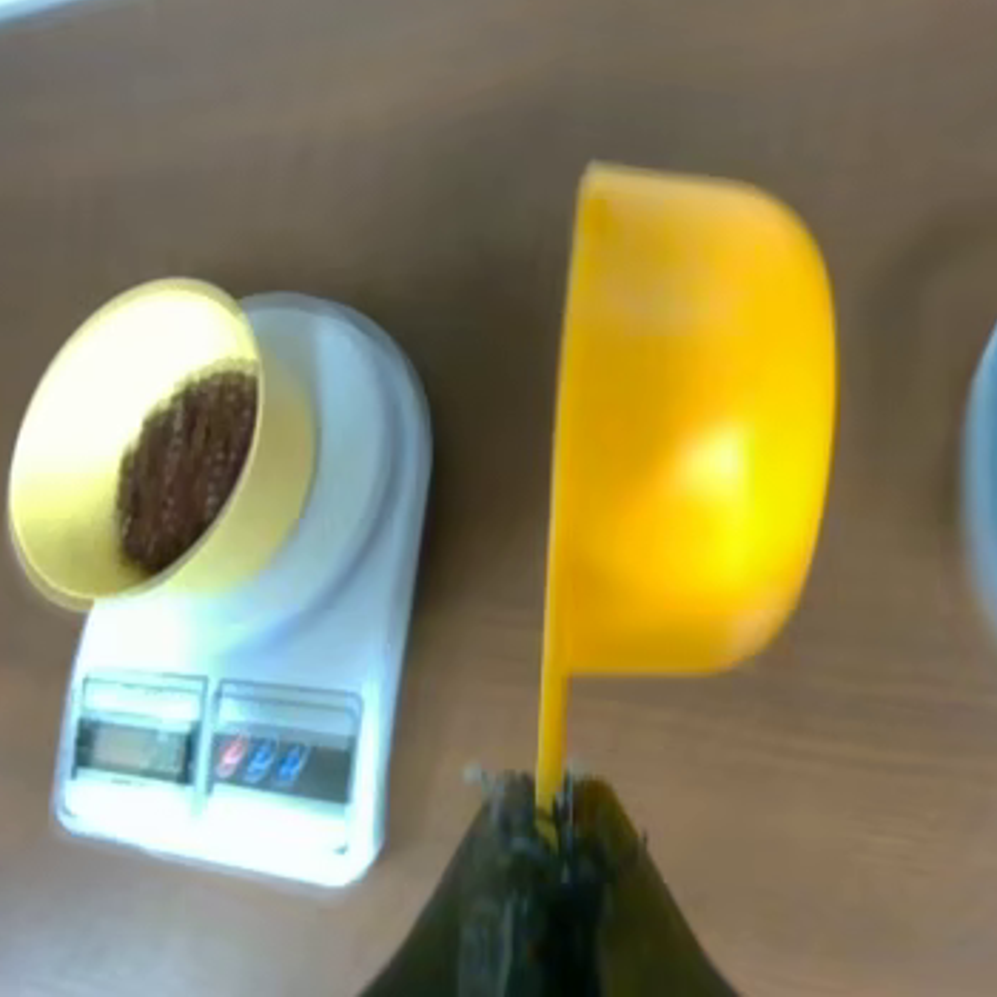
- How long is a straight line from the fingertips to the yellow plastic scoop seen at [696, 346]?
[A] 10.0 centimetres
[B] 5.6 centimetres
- B
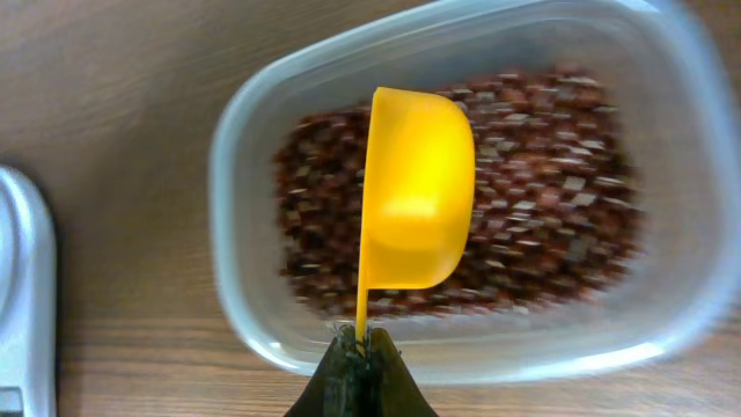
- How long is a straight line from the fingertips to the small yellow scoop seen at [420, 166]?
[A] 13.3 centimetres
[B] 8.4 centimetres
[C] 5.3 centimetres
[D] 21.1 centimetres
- C
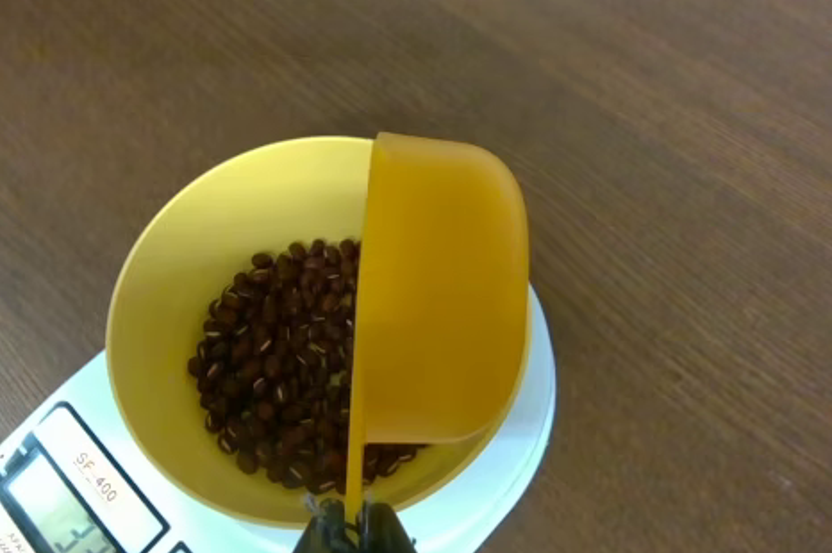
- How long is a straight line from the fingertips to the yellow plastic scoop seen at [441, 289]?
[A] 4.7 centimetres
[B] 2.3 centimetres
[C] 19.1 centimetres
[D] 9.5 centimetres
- A
